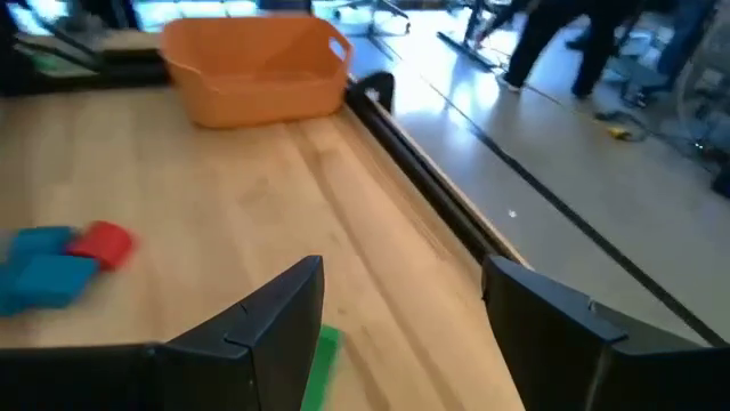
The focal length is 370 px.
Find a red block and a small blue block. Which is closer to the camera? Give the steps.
Red block: at (105, 243), depth ~ 26.6 cm
Small blue block: at (54, 277), depth ~ 24.1 cm
Comparison: 24.1 < 26.6
Closer to the camera: small blue block
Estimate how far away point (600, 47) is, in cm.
256.7
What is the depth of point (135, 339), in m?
0.240
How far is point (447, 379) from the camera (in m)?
0.250
